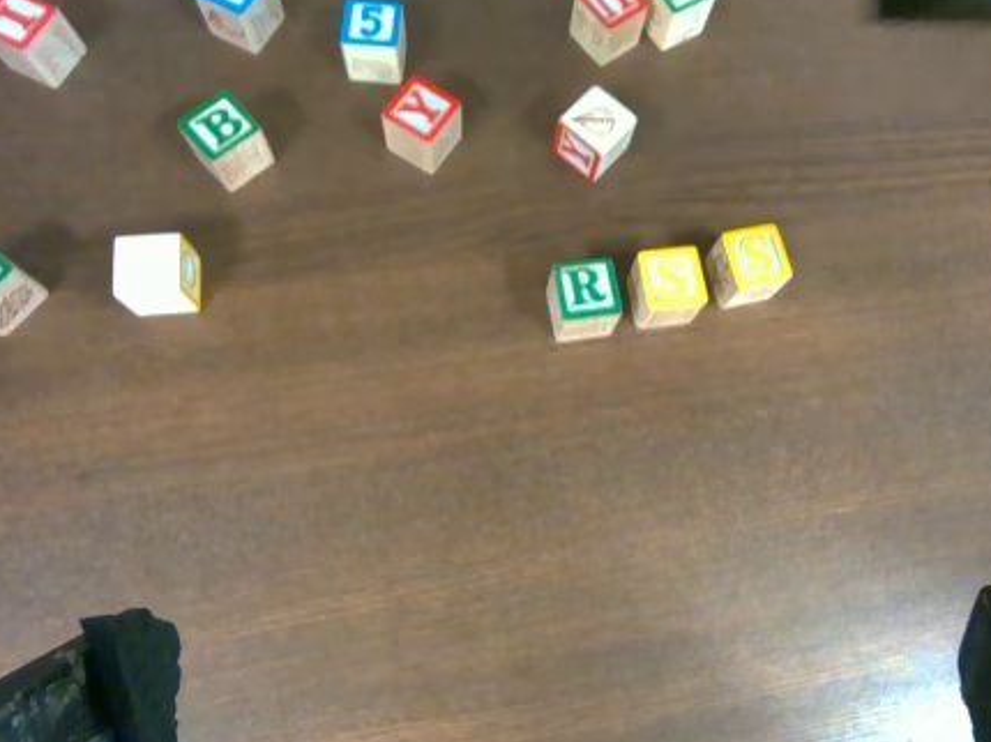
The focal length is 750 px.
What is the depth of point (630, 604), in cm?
35.1
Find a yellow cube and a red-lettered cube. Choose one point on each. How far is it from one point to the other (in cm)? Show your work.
Yellow cube: at (667, 279), depth ≈ 36.4 cm
Red-lettered cube: at (26, 33), depth ≈ 36.8 cm
Gap across the image ≈ 34.0 cm
Depth gap = 36.8 - 36.4 = 0.4 cm
Distance = √(gap across the image² + depth gap²) = √(34.0² + 0.4²) = 34.0 cm
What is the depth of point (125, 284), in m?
0.34
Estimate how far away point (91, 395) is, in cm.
35.4
